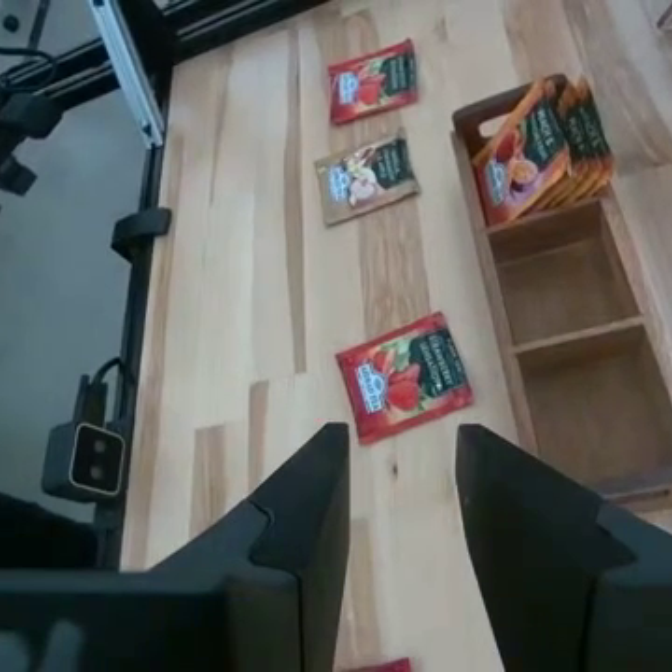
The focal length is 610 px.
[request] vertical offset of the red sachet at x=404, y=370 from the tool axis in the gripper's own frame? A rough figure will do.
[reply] Down 96mm
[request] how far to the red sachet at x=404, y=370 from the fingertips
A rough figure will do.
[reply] 273mm
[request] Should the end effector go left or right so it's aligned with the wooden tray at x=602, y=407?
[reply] Right
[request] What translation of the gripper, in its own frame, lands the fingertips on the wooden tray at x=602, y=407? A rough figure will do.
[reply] Right 127mm, then down 93mm, then forward 196mm
